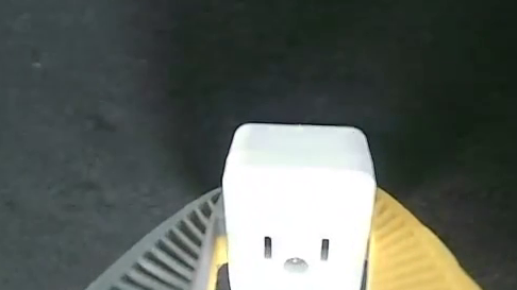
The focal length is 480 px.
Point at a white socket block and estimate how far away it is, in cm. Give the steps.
Position in the image: (299, 182)
Edges: (227, 231), (367, 236)
Size in pixels = √((367 − 227)² + (236 − 231)²) = 140 px
True size ≈ 3.2 cm
Depth = focal length × true size ÷ size in pixels = 480 × 3.2 ÷ 140 = 11.0 cm
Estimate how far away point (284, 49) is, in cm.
12.0
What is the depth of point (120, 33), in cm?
11.7
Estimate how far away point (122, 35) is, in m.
0.117
